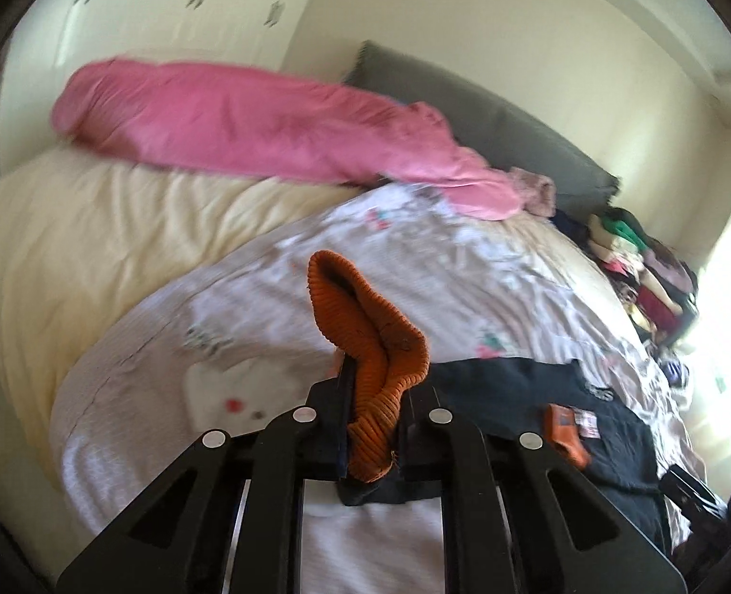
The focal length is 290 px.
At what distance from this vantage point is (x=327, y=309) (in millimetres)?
112

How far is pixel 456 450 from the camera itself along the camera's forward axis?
0.196 ft

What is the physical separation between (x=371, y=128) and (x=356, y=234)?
446mm

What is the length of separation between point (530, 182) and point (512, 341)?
1.53 m

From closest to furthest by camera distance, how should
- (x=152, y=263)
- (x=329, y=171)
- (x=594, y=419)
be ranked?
(x=152, y=263) < (x=594, y=419) < (x=329, y=171)

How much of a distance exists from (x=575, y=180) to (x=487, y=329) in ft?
6.49

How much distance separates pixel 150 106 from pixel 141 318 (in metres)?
0.48

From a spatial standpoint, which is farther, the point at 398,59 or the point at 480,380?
the point at 398,59

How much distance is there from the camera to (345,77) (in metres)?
1.88

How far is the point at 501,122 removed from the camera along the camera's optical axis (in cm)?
161.0

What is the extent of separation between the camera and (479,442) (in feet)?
0.20

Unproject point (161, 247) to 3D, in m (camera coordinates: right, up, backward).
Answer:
(-0.249, 0.058, -0.291)

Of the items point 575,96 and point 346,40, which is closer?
point 575,96

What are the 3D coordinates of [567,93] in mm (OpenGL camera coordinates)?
(1520, 1531, -1420)

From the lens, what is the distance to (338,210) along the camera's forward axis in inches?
18.83

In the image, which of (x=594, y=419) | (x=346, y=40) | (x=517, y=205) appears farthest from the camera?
(x=346, y=40)

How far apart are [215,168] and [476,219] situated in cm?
76.0

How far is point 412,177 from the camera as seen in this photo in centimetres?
71.6

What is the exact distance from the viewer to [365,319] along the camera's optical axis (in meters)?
0.11

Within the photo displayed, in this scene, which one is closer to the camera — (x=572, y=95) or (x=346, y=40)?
(x=572, y=95)

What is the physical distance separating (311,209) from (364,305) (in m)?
0.43

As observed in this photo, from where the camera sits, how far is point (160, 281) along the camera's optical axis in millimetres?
257

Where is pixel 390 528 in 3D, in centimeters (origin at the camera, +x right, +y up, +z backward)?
(1.6, -16.0, -15.5)
